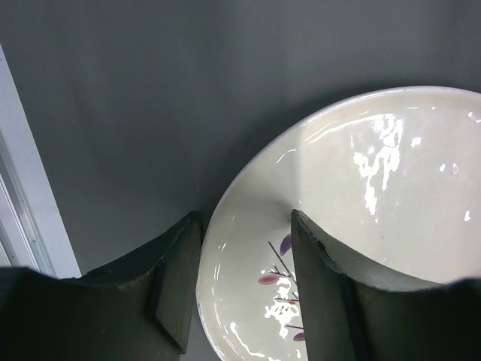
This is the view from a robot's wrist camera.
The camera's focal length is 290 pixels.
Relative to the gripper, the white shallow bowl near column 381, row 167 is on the right.
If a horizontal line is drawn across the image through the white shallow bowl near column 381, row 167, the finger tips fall below it.
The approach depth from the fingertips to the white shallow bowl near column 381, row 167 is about 1.9 centimetres.
